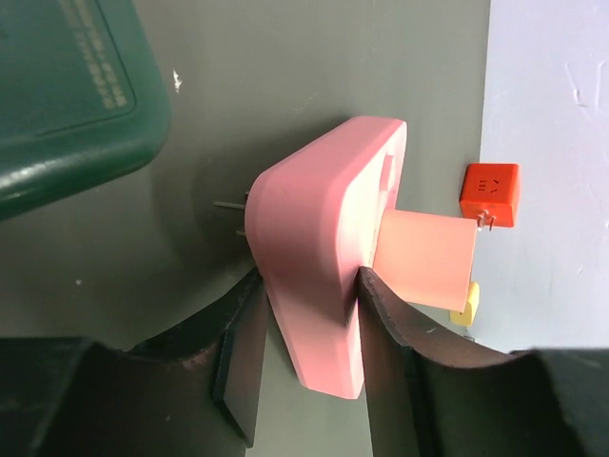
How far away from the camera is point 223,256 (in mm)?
148

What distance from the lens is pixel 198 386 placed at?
0.206 feet

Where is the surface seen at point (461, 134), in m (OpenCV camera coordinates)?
(0.181, -0.112, 0.441)

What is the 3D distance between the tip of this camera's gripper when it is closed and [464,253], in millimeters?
68

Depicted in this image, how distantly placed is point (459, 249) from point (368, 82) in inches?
5.09

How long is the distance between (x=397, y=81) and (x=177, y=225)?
8.30 inches

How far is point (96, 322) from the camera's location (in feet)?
0.36

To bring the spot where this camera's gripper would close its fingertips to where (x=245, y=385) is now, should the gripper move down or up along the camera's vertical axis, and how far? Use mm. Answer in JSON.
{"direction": "down", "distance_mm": 23}

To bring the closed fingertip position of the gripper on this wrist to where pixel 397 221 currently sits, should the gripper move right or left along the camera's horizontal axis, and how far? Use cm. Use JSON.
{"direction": "right", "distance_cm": 4.0}

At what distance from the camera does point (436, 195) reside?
0.38m

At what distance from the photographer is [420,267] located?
16.3cm

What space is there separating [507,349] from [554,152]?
32.6 cm

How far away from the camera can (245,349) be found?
0.10 metres

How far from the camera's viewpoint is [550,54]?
1.691ft

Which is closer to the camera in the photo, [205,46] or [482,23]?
[205,46]

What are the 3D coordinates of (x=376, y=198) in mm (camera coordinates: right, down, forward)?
(28, -13, 153)

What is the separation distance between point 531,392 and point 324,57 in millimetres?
190

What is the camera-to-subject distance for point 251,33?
0.15 metres

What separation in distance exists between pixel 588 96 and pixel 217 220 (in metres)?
0.57

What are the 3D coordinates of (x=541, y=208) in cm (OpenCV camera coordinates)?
(34.7, -3.0, 54.9)

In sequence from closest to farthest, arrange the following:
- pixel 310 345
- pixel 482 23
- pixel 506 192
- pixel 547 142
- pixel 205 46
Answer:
pixel 205 46 < pixel 310 345 < pixel 506 192 < pixel 482 23 < pixel 547 142

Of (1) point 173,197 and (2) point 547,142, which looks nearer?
(1) point 173,197

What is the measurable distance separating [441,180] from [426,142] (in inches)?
2.58

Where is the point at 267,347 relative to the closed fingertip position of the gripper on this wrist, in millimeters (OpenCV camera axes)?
(-21, 37, 28)

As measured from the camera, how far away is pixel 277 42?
16.1 centimetres

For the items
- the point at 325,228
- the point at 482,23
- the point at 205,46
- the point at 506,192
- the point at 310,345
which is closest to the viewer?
the point at 325,228

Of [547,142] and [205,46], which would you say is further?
[547,142]
